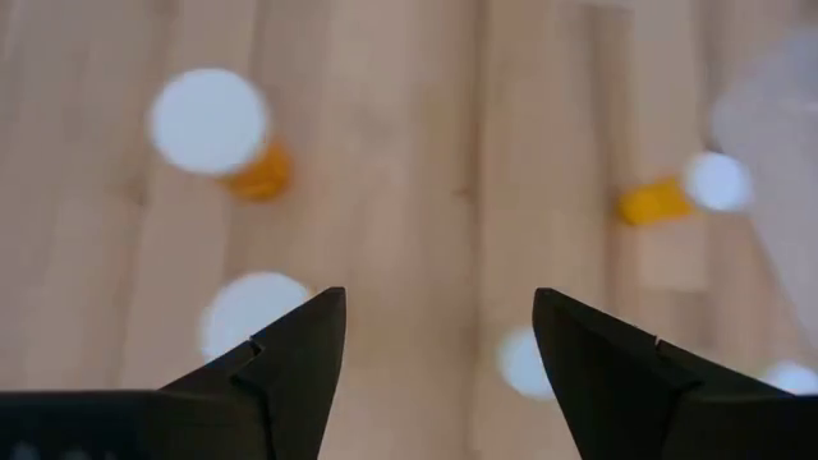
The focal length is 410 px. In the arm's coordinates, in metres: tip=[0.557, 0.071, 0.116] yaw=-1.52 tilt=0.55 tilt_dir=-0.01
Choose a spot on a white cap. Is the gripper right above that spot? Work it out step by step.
White cap: at (208, 123)
Going straight down, the gripper lands at: (419, 307)
Offset right in the image ≈ -0.087 m
Offset up in the image ≈ 0.068 m
Image right, in the arm's axes = (cos(yaw), sin(yaw)) = (cos(-1.52), sin(-1.52)) = (0.051, -0.999)
Image up, in the arm's axes = (-sin(yaw), cos(yaw)) = (0.999, 0.051)
Move = offset right × image right + offset up × image up = -0.087 × (0.051, -0.999) + 0.068 × (0.999, 0.051) = (0.063, 0.090) m
New position = tip + move = (0.557, 0.071) + (0.063, 0.090) = (0.620, 0.161) m
Length of the move = √(0.063² + 0.090²) = 0.110 m
Lined up (within 0.02 m)? 0.110 ≥ 0.02, so no
